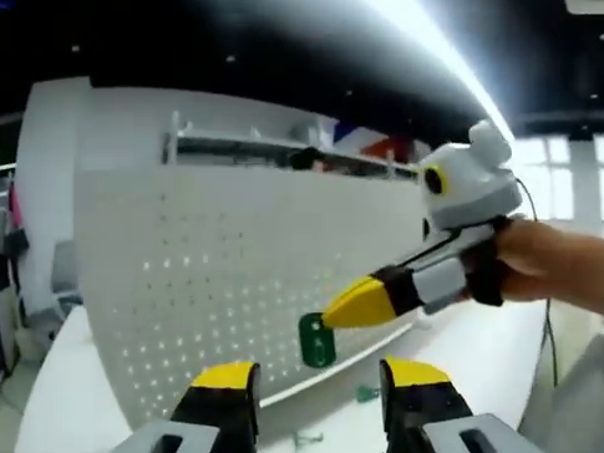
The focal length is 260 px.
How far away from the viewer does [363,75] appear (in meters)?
2.63

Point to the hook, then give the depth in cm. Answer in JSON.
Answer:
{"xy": [316, 340], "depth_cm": 16.2}

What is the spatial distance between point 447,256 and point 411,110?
13.438 feet

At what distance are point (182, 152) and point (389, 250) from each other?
2.50 m

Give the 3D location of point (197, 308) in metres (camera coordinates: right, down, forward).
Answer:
(-0.136, 0.103, 0.311)

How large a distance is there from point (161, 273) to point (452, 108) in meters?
4.34

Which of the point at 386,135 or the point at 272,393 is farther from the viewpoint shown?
the point at 386,135

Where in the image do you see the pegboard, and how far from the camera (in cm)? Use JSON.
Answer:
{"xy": [226, 283], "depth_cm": 33.6}

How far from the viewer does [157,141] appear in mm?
2408

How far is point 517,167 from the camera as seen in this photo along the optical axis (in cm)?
378.5

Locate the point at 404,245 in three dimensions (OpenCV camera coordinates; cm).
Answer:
(24.2, 4.5, 59.6)

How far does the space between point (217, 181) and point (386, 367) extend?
301 millimetres

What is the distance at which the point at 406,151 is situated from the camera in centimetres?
473.7

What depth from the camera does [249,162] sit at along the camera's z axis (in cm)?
302.6

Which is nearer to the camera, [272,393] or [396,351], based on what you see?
[272,393]

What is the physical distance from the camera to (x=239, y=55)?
6.963 ft

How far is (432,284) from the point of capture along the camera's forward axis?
144 mm

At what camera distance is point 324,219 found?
1.443ft

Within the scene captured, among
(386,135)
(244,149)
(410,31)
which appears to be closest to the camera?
(410,31)
